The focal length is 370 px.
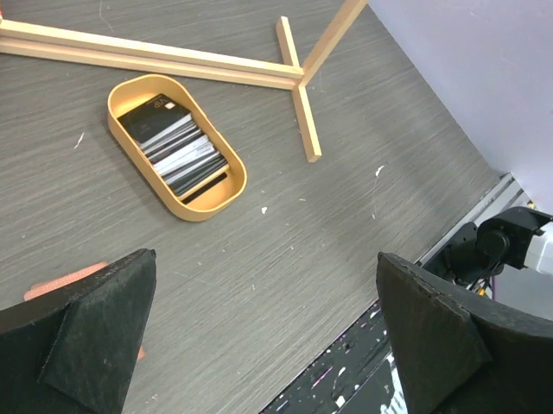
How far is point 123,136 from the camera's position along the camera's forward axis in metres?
0.420

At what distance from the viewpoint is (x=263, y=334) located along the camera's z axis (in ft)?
1.443

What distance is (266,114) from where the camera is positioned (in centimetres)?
56.8

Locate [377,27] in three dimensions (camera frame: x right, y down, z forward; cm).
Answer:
(21.1, -37.7, 78.3)

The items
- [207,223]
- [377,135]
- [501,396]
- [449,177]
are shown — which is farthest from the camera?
[449,177]

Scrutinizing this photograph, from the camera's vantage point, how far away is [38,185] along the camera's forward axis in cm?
39.7

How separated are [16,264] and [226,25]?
0.462 m

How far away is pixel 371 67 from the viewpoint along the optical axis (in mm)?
723

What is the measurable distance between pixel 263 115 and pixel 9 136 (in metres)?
0.323

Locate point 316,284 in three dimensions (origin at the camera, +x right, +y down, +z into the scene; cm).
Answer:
(5.3, 10.3, 49.6)

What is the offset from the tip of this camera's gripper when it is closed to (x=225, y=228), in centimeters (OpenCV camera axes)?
(-5.9, 0.9, 32.1)

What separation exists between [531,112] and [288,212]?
0.535 metres

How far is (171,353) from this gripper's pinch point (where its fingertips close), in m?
0.297

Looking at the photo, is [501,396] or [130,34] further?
[130,34]

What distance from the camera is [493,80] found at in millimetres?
727

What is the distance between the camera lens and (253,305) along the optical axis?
1.471ft

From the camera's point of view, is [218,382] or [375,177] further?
[375,177]

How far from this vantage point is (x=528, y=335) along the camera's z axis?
0.061 m

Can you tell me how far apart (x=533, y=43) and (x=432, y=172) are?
0.923 ft

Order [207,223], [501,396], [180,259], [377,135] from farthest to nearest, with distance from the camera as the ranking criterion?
[377,135] → [207,223] → [180,259] → [501,396]

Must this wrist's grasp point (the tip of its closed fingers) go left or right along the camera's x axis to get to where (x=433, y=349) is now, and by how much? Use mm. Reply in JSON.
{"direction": "right", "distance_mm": 45}

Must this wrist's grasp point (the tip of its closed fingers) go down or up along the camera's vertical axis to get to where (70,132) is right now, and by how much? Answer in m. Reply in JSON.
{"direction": "up", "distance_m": 0.106}

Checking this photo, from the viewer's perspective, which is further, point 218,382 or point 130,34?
point 130,34

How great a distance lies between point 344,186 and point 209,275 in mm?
257

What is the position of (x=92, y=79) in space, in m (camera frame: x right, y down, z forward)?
(-0.234, -0.161, 0.468)

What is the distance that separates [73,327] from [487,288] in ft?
2.229

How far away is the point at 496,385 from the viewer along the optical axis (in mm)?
70
